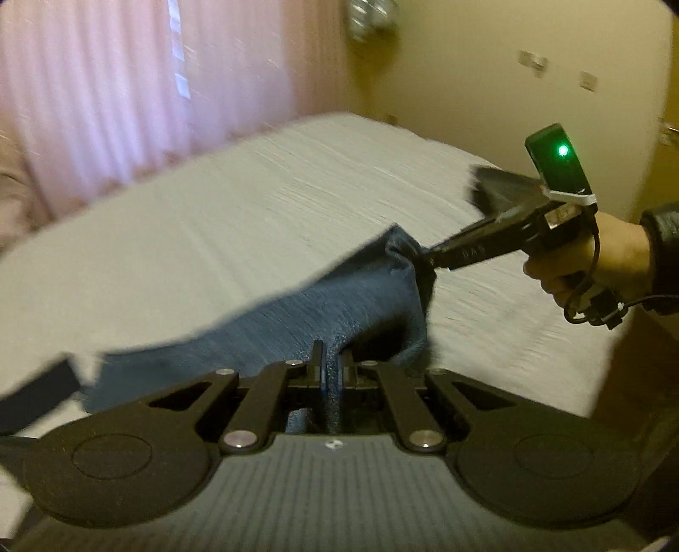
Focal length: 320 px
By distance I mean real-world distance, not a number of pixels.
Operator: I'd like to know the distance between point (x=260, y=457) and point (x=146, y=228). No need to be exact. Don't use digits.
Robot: Nine hundred fifty-two millimetres
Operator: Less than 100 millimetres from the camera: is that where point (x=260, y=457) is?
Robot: Yes
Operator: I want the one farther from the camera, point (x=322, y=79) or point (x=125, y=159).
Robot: Point (x=322, y=79)
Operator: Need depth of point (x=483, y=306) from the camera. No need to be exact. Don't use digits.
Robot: Five hundred seventy-one millimetres
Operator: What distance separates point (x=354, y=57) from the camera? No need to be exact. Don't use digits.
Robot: One thousand seven hundred sixty-eight millimetres
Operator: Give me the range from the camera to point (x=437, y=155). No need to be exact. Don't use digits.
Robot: One thousand eighty-five millimetres
